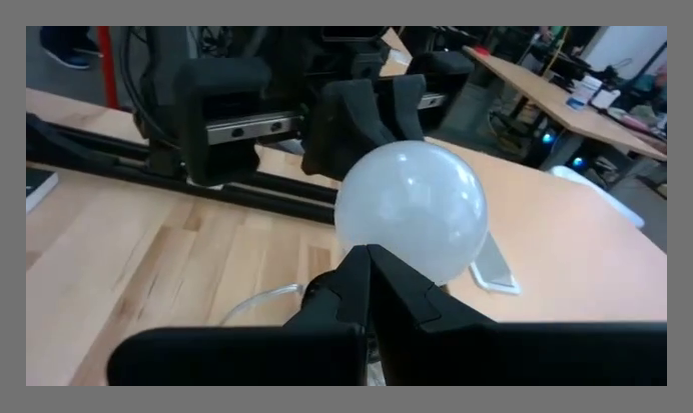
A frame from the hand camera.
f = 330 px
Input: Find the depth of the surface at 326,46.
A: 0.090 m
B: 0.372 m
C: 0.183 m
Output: C
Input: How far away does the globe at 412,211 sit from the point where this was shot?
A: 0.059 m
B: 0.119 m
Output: B
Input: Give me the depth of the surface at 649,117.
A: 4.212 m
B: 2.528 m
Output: B
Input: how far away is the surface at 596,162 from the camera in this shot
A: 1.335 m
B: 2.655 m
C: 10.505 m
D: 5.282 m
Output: B
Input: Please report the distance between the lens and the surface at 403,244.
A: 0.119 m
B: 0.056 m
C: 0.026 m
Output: A
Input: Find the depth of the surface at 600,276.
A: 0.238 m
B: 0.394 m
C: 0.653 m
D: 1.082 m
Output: C
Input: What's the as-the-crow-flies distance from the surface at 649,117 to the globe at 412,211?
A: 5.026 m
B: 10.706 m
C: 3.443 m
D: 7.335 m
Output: C
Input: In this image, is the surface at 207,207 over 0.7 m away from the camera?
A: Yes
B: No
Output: B
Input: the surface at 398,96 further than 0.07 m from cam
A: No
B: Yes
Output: B
